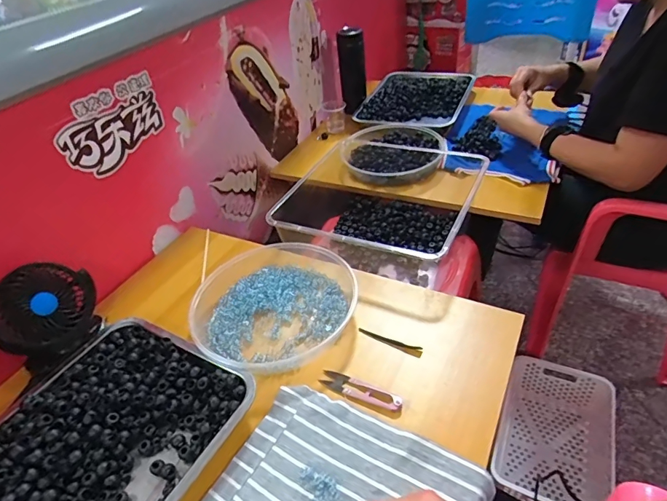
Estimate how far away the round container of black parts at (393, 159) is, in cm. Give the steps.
Edge pixels: (341, 149), (447, 149)
Real span across the line of sight ~ 23.7 cm
Apparent span = 447 - 341 = 106 px
Focal length ~ 430 px
Depth = focal length * real span / apparent span = 430 * 23.7 / 106 = 96.1 cm
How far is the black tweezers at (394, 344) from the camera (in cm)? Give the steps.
Edge pixels: (358, 331), (422, 351)
Real span across the line of sight ~ 8.7 cm
Apparent span = sqrt((422 - 358)**2 + (351 - 331)**2) = 67 px
Depth = focal length * real span / apparent span = 430 * 8.7 / 67 = 55.8 cm
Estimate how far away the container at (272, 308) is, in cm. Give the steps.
Edge pixels: (189, 308), (355, 308)
Real span across the line of sight ~ 23.7 cm
Apparent span = 355 - 189 = 166 px
Depth = focal length * real span / apparent span = 430 * 23.7 / 166 = 61.4 cm
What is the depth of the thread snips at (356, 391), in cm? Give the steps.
Edge pixels: (323, 373), (402, 405)
Real span across the line of sight ~ 10.0 cm
Apparent span = sqrt((402 - 323)**2 + (405 - 373)**2) = 85 px
Depth = focal length * real span / apparent span = 430 * 10.0 / 85 = 50.6 cm
